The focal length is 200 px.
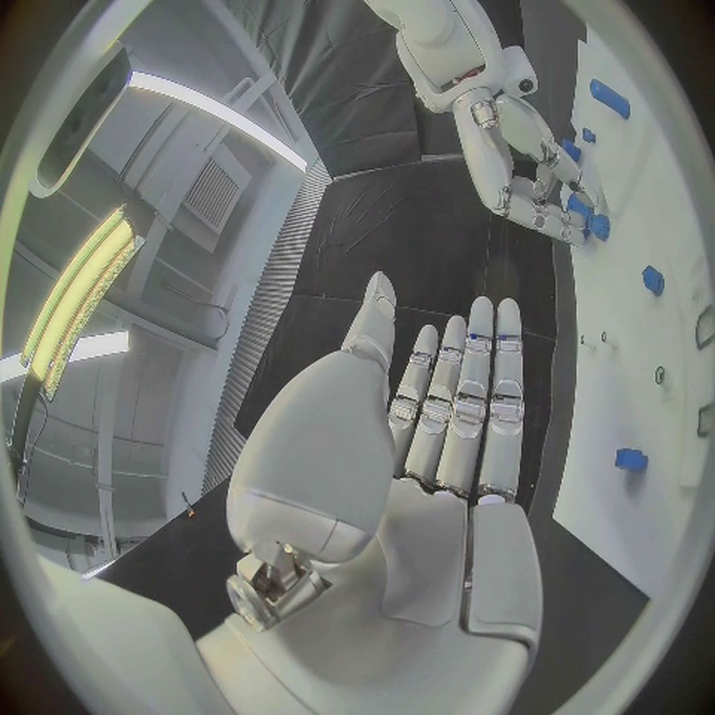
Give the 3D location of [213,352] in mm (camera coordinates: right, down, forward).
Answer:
(-1297, -62, 1498)

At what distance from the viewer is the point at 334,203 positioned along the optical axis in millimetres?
1186

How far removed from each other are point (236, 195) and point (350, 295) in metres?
1.965

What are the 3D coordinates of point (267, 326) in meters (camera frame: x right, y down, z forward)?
(-0.637, -0.186, 1.276)

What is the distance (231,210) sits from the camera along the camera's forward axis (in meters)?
1.716

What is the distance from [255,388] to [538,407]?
1.302m

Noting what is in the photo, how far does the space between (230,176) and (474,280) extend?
2445 millimetres

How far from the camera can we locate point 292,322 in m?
1.055

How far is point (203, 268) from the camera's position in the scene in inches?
64.60

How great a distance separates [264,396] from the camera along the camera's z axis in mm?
992

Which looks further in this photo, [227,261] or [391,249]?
[227,261]

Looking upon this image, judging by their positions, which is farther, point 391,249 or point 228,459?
point 228,459

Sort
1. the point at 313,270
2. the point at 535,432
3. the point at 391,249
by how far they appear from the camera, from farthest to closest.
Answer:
the point at 313,270 → the point at 391,249 → the point at 535,432

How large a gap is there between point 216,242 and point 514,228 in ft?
8.210

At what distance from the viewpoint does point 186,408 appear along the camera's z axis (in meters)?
1.411

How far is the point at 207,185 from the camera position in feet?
4.540

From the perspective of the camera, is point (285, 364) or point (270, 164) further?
point (270, 164)

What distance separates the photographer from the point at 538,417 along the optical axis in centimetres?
49.7

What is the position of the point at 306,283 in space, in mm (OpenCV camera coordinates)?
(-313, -354, 1091)

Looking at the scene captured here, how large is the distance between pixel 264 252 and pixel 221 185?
3.061 feet

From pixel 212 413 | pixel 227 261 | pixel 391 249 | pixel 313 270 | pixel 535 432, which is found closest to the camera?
pixel 535 432

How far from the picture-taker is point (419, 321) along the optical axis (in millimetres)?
752

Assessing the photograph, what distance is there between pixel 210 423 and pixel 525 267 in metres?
2.113
